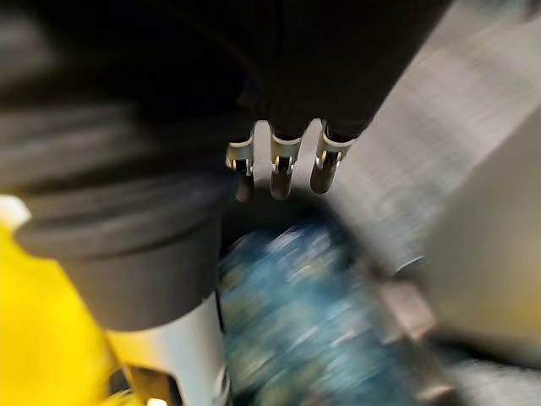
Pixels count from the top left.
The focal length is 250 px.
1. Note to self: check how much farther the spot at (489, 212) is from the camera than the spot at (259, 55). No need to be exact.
about 8cm
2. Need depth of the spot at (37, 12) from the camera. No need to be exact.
about 3cm
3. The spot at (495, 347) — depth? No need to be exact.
about 14cm
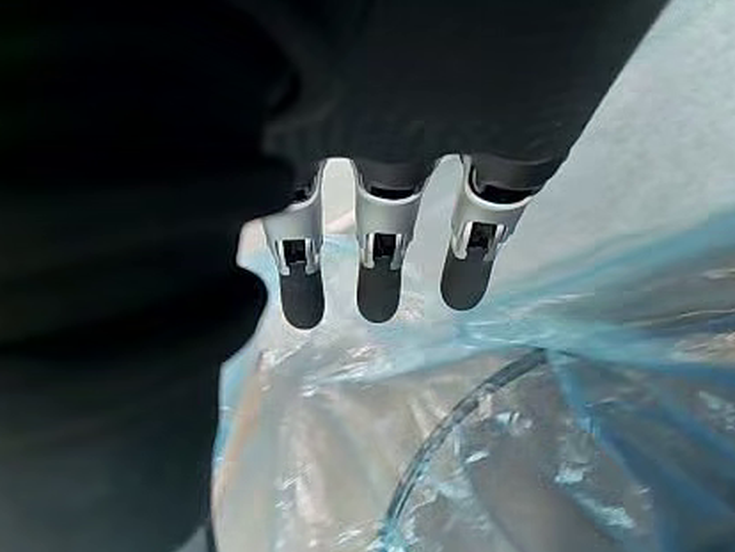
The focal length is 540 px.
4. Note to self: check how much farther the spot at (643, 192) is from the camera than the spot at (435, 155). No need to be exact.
about 16cm
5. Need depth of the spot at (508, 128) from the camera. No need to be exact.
about 7cm
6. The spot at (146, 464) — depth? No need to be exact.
about 6cm
